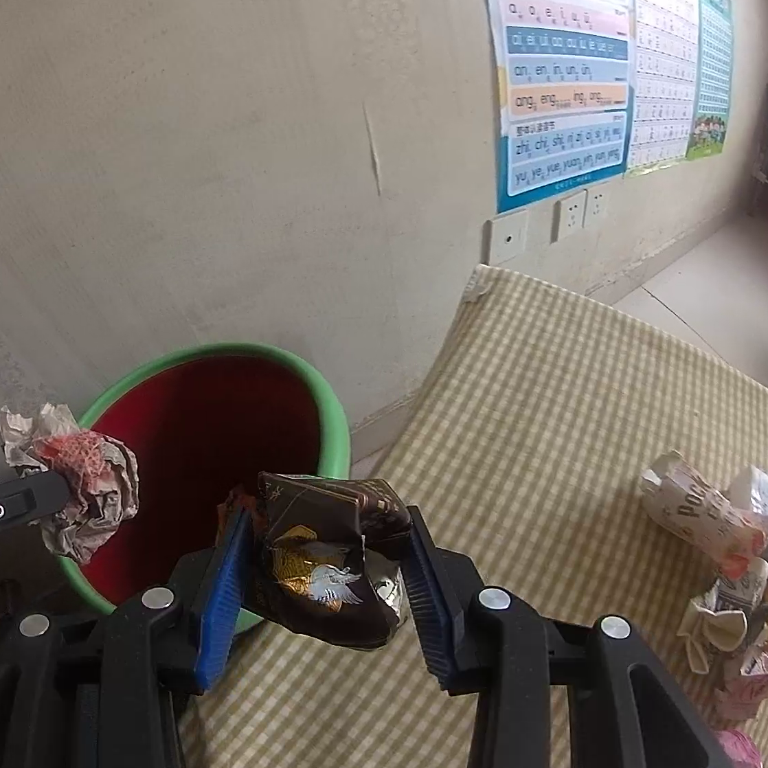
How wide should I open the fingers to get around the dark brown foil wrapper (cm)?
I'd say 3.7 cm.

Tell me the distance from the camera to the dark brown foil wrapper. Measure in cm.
Close to 9.9 cm.

